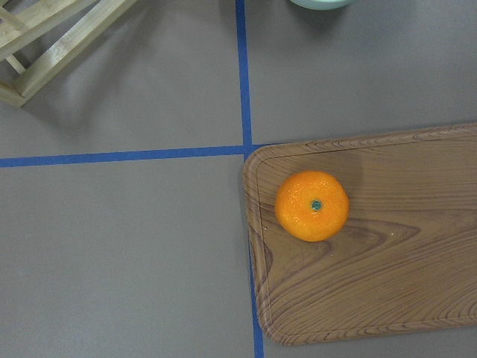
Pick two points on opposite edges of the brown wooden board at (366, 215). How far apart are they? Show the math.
Actual size ≈ 21.4 cm
Edge pixels: (358, 137), (380, 335)
Size in pixels = √((380 - 358)² + (335 - 137)²) = 199 px
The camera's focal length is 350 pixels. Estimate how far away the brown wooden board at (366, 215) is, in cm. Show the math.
Depth = focal length · actual size / size in pixels = 350 · 21.4 / 199 = 37.6 cm
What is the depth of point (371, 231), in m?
0.37
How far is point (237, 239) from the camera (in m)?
0.39
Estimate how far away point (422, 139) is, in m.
0.37
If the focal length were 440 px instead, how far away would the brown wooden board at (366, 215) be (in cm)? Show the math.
Depth = focal length · actual size / size in pixels = 440 · 21.4 / 199 = 47.3 cm
